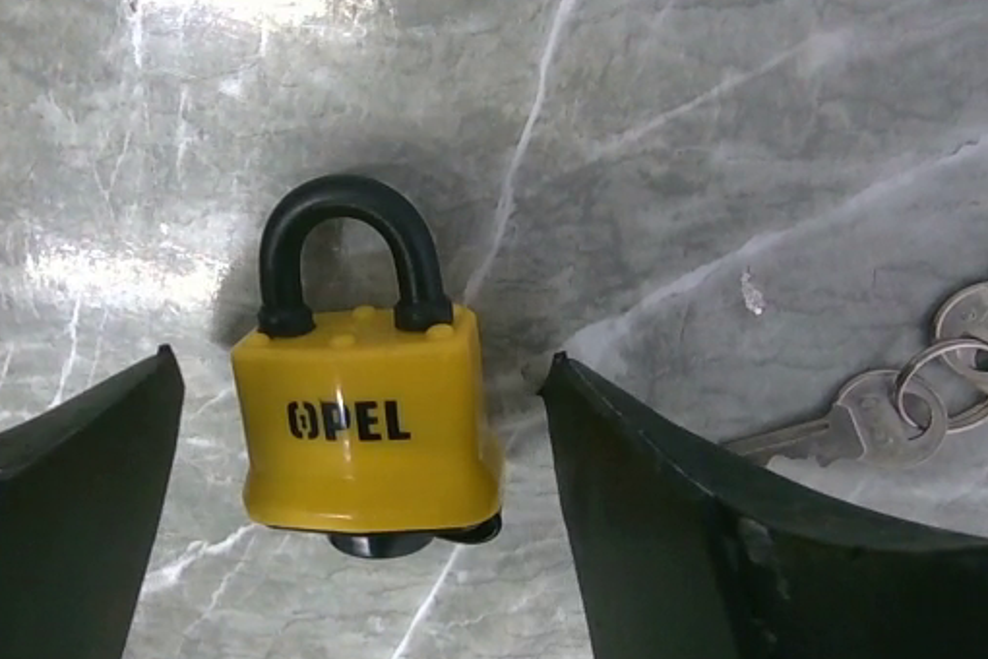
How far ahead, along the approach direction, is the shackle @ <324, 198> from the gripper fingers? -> 1.5 cm
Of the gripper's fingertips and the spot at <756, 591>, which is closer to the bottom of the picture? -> the spot at <756, 591>
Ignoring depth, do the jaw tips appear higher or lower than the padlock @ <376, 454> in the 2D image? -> higher
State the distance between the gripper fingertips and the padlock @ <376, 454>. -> 2.0 cm
